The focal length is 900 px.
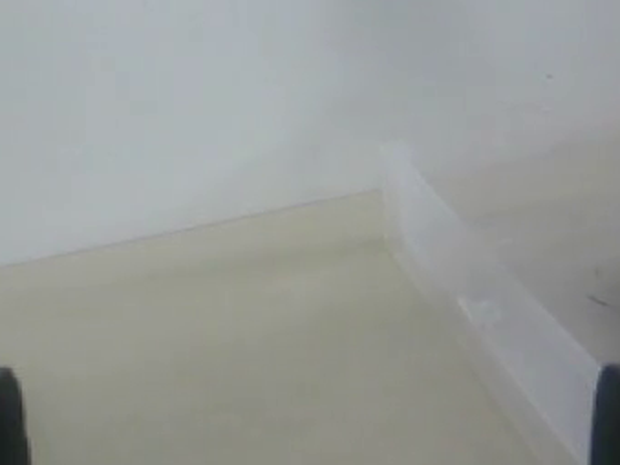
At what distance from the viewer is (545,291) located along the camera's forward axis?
524 millimetres

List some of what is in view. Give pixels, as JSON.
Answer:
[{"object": "box wall", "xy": [503, 324]}]

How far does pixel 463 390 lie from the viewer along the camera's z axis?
1.489 ft

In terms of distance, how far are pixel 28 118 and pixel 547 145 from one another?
36.5cm

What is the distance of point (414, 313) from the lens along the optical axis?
20.59 inches

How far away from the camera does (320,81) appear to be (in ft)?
2.01

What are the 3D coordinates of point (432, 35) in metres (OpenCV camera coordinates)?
(0.084, -0.135, 0.616)

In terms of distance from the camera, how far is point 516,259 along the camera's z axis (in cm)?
55.9

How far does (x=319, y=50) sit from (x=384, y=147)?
0.287ft

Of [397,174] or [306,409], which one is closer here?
[306,409]

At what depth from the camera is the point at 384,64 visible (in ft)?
2.03

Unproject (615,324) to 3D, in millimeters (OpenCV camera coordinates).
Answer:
(165, 50, 487)

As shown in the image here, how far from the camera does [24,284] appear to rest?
24.08 inches

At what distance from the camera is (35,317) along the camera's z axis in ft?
1.87

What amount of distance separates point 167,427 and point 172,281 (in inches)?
6.06

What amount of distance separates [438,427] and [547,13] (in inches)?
13.10

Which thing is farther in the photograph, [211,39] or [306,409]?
[211,39]
